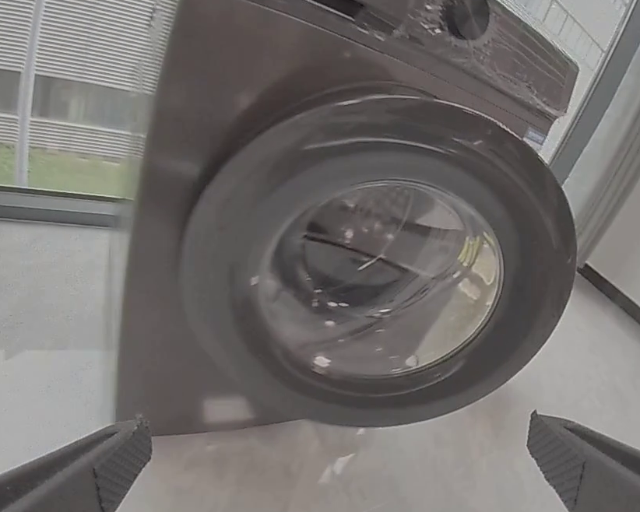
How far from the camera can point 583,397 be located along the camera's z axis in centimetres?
125.6

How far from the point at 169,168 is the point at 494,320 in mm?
425

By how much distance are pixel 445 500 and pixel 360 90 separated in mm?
818

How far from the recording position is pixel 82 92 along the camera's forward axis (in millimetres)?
917

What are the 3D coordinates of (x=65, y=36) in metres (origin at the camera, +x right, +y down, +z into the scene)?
(-0.636, -0.529, 0.808)

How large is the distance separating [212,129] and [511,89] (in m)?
0.39

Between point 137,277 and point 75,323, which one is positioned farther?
point 75,323

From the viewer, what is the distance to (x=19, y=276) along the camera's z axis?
32.36 inches

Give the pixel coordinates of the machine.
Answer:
(332, 186)

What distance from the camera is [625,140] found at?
167.9 centimetres

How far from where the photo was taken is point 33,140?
929 mm

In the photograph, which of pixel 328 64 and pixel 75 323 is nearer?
pixel 328 64

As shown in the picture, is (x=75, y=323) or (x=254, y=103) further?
(x=75, y=323)

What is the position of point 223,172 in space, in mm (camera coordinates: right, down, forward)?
(-95, -81, 382)

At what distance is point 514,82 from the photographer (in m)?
0.47

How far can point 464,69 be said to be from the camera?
1.419 feet

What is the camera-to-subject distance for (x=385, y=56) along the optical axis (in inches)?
15.29

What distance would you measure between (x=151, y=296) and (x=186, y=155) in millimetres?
189
